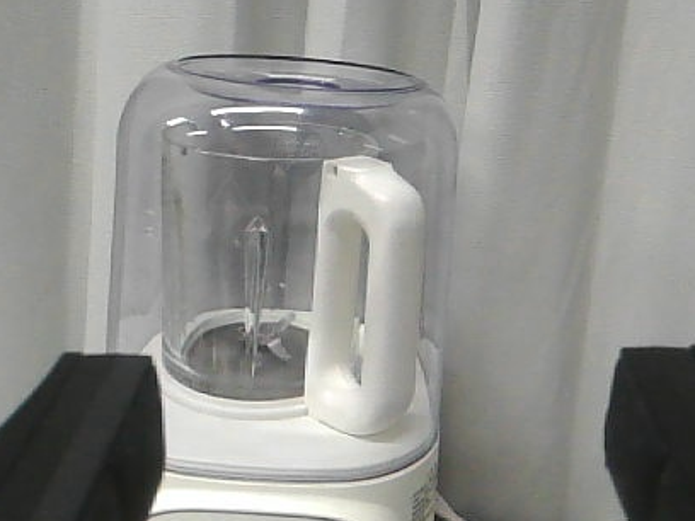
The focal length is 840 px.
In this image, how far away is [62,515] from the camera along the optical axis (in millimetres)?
82

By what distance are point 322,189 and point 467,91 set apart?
0.578 ft

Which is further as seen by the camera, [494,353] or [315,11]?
[494,353]

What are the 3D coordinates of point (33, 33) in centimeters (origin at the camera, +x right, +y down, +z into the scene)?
(-21.8, -15.9, 58.8)

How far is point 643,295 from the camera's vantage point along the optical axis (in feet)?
2.074

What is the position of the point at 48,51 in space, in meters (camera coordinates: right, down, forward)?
(-0.211, -0.148, 0.597)

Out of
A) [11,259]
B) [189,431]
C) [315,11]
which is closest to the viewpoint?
[189,431]

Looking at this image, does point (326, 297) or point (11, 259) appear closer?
point (326, 297)

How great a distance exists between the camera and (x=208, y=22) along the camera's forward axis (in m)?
0.563

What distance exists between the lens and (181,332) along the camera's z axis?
56.0 centimetres

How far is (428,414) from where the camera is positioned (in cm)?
50.6

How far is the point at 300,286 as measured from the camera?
1.631ft

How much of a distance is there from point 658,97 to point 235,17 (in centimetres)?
30.6

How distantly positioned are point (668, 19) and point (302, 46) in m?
0.261

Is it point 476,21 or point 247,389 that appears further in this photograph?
point 476,21

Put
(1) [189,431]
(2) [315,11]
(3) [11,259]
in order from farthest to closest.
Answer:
1. (3) [11,259]
2. (2) [315,11]
3. (1) [189,431]

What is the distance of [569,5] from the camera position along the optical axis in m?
0.571

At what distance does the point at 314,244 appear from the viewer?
18.94 inches

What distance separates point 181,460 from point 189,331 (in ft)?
0.383

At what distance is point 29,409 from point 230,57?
0.459m

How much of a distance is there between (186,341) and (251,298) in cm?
6.1

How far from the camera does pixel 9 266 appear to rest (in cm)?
62.8

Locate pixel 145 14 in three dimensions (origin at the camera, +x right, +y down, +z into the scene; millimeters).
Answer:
(-136, -166, 564)
